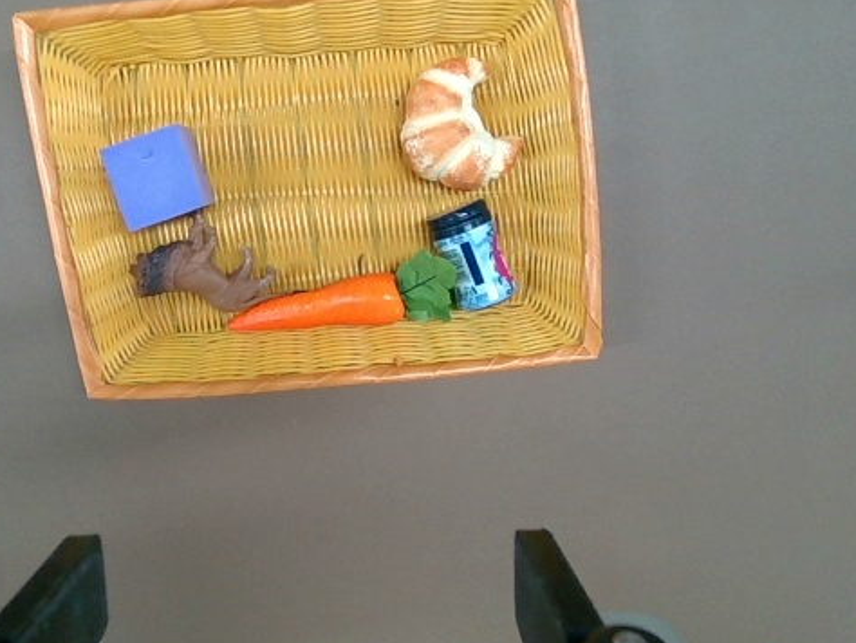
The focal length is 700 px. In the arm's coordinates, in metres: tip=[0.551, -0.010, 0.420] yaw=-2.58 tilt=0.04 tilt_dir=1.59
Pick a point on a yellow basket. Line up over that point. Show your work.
Yellow basket: pixel (288, 78)
Where the gripper would land: (350, 289)
Gap right in the image ≈ -0.047 m
Gap up in the image ≈ 0.164 m
Image right, in the arm's axes = (cos(yaw), sin(yaw)) = (cos(-2.58), sin(-2.58)) = (-0.846, -0.533)
Image up, in the arm's axes = (-sin(yaw), cos(yaw)) = (0.533, -0.846)
Move = gap right * image right + gap up * image up = -0.047 * (-0.846, -0.533) + 0.164 * (0.533, -0.846) = (0.127, -0.114) m
Target = tip + move = (0.551, -0.010) + (0.127, -0.114) = (0.678, -0.124) m
Distance to move = sqrt(0.127^2 + (-0.114)^2) = 0.171 m
Lined up to begin with (within 0.02 m)? 0.171 >= 0.02, so no
